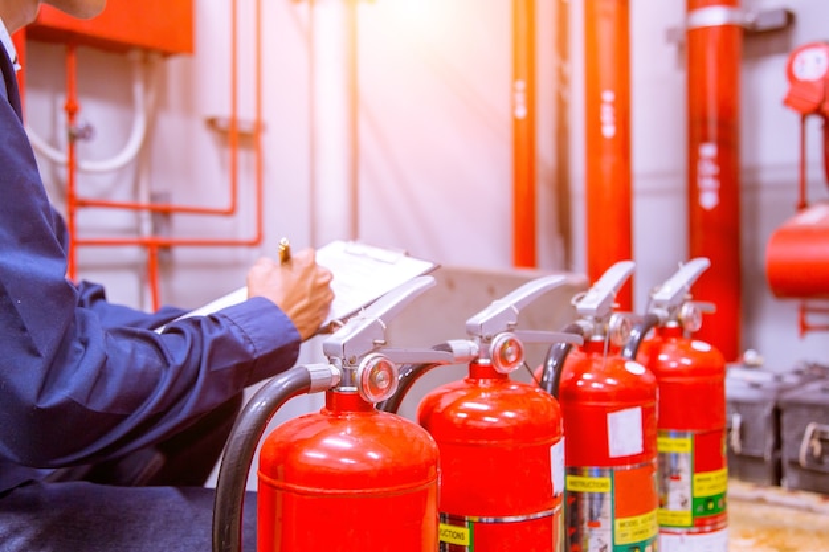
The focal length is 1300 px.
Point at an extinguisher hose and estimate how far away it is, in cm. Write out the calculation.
Pixel: (409, 380)
Edge pixels: (382, 409), (445, 343)
Size in pixels = √((445 − 382)² + (409 − 343)²) = 91 px
Real size ≈ 9.8 cm
Depth = focal length × real size / size in pixels = 1300 × 9.8 / 91 = 140.0 cm
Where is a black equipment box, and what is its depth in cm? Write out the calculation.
Pixel: (758, 420)
Edge pixels: (746, 481), (767, 369)
Size in pixels = √((767 − 746)² + (481 − 369)²) = 114 px
Real size ≈ 18.8 cm
Depth = focal length × real size / size in pixels = 1300 × 18.8 / 114 = 214.4 cm
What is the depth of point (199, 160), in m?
2.370
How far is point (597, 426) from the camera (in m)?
1.471
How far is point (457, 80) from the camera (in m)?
2.972
